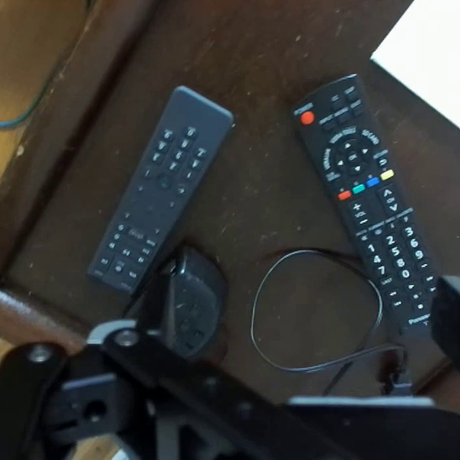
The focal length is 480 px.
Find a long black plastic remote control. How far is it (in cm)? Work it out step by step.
Pixel: (194, 126)
Endpoints: (132, 178), (186, 205)
Size in the image = sqrt((186 - 132)^2 + (205 - 178)^2) = 60 px
Real size: about 4.4 cm
Depth = focal length * real size / size in the image = 480 * 4.4 / 60 = 35.2 cm
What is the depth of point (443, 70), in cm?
33.6
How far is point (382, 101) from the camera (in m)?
0.347
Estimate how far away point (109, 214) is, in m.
0.395
